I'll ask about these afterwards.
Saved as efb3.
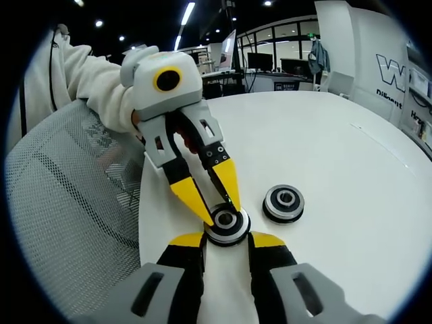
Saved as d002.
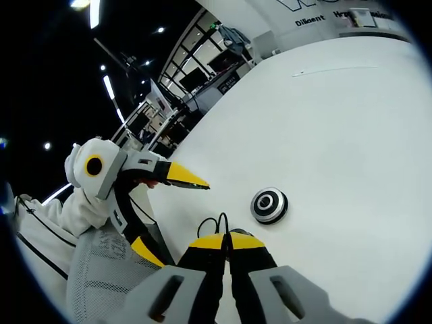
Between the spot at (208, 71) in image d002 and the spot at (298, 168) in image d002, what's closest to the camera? Looking at the spot at (208, 71) in image d002 and the spot at (298, 168) in image d002, the camera sits closer to the spot at (298, 168) in image d002.
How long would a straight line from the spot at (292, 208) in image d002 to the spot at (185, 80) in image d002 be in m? The Euclidean distance from the spot at (292, 208) in image d002 to the spot at (185, 80) in image d002 measures 2.817 metres.
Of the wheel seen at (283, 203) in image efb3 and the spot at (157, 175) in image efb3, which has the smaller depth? Measured from the camera, the closer of the wheel seen at (283, 203) in image efb3 and the spot at (157, 175) in image efb3 is the wheel seen at (283, 203) in image efb3.
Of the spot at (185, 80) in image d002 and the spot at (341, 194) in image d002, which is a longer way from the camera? Of the pair the spot at (185, 80) in image d002 and the spot at (341, 194) in image d002, the one farther out is the spot at (185, 80) in image d002.
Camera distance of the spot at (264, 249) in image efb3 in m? The camera depth at the spot at (264, 249) in image efb3 is 0.079 metres.
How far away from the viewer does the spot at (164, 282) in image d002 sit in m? The distance from the camera to the spot at (164, 282) in image d002 comes out to 0.044 metres.
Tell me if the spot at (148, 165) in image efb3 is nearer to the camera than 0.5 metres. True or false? true
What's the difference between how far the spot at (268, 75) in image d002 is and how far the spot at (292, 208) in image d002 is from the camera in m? The distance from the camera to the spot at (268, 75) in image d002 minus the distance to the spot at (292, 208) in image d002 comes out to 0.374 metres.
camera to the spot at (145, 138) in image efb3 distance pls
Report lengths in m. The depth of the spot at (145, 138) in image efb3 is 0.133 metres.
